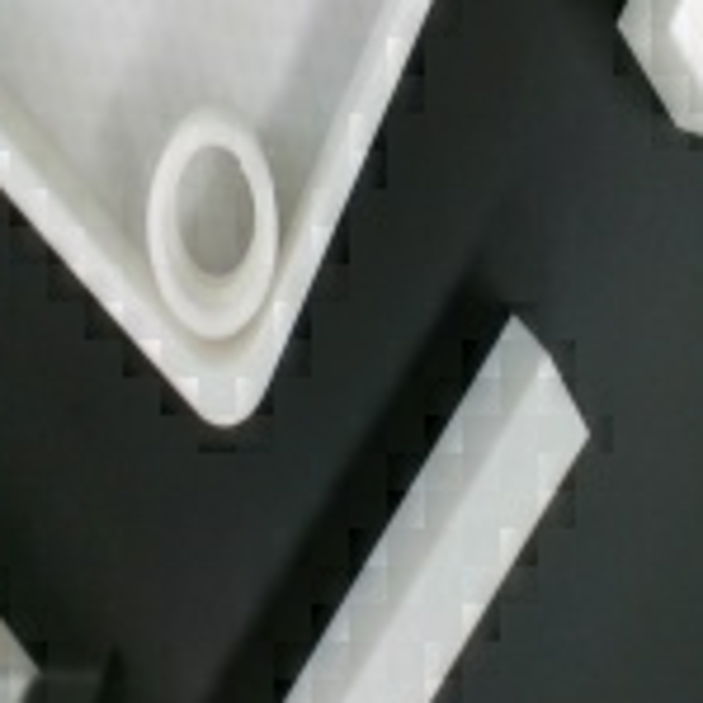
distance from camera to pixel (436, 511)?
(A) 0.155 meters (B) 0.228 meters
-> B
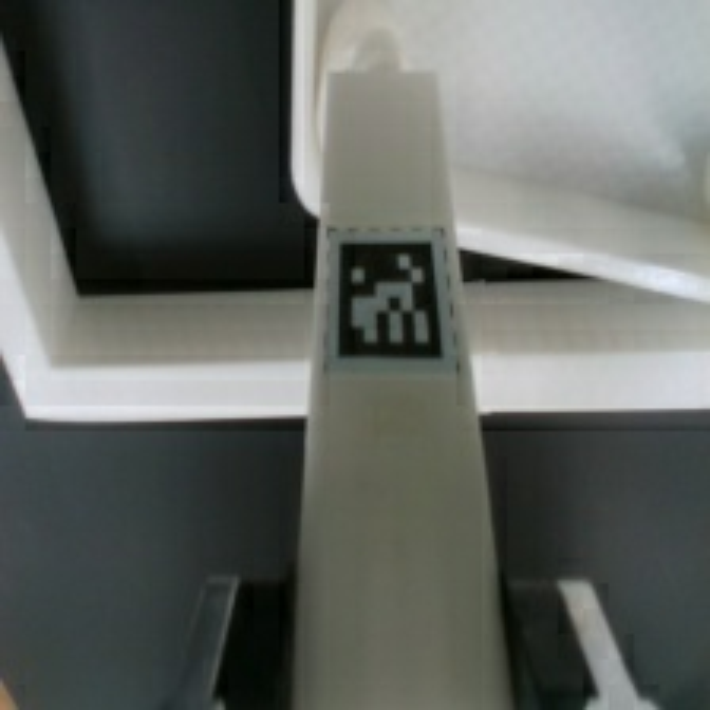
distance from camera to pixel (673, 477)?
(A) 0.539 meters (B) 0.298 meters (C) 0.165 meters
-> B
